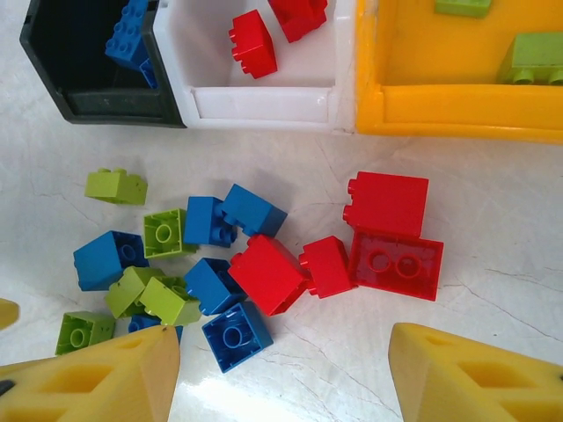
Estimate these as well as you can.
The black rectangular plastic bin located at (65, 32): how do the jaws need to move on all three axes to get there?
1. 0.167 m right, then 0.080 m up, then 0.230 m forward
2. 0.167 m left, then 0.080 m up, then 0.230 m forward
3. 0.167 m right, then 0.080 m down, then 0.230 m forward
4. 0.167 m left, then 0.080 m down, then 0.230 m forward
Answer:
2
The gripper needs to line up with the blue brick located at (102, 259); what side-to-side move does that take?
1. 0.128 m right
2. 0.128 m left
Answer:
2
How far should you strafe to line up with the red lego located at (249, 34)?
1. 0.022 m left
2. 0.022 m right
Answer:
1
How far into the scene is the red lego located at (249, 34), counting from the camera?
1. 0.034 m
2. 0.235 m
3. 0.124 m
4. 0.065 m
Answer:
2
Depth to the blue brick located at (102, 259), please.
1. 0.129 m
2. 0.247 m
Answer:
2
